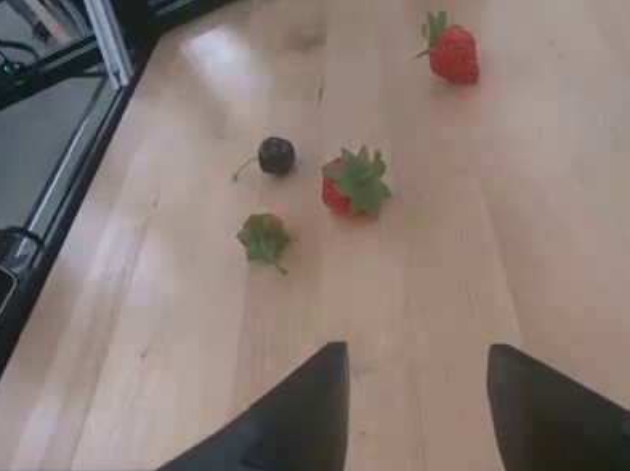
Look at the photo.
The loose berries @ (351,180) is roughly 33 mm across.
